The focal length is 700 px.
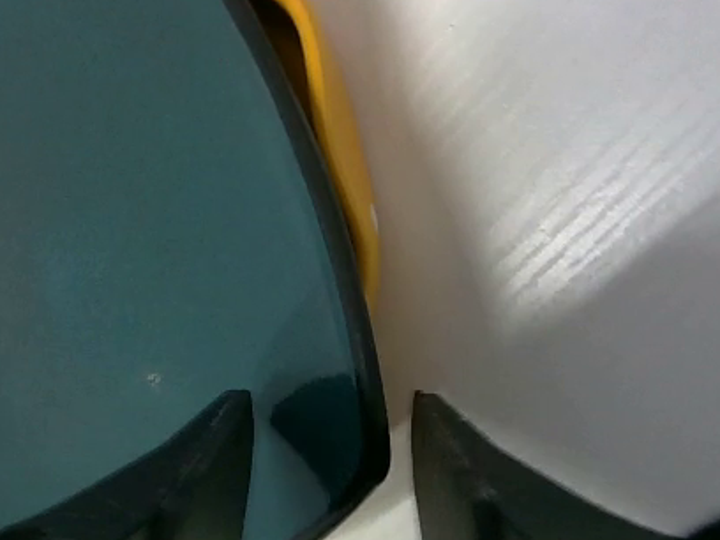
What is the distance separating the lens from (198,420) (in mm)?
121

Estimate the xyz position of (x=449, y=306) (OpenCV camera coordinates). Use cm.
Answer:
(1.9, 0.8, 15.2)

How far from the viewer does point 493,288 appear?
0.146 m

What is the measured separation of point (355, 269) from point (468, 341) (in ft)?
0.111

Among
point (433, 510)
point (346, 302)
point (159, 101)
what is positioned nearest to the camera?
point (433, 510)

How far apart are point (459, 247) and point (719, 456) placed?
6.3 centimetres

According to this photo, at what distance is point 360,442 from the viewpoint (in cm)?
13.0

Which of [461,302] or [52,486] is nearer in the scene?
[461,302]

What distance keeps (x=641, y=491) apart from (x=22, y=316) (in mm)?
162

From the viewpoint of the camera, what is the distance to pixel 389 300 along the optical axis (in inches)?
6.29

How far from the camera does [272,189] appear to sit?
0.137 meters

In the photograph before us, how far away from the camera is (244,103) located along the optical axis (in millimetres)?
138

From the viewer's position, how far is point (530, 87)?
13.8cm

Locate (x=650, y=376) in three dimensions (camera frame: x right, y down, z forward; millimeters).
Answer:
(54, 20, 130)

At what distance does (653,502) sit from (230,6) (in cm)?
12.6

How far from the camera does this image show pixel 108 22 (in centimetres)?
15.6

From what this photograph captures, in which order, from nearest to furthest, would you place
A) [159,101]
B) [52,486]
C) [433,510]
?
[433,510], [159,101], [52,486]

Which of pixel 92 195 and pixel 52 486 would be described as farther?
pixel 52 486

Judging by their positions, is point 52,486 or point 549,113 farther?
point 52,486

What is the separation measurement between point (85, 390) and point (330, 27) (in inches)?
4.36

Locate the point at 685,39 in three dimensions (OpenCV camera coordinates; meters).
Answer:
(0.055, -0.039, 0.123)

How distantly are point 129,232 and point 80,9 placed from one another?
0.052 m

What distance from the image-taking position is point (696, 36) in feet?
0.399
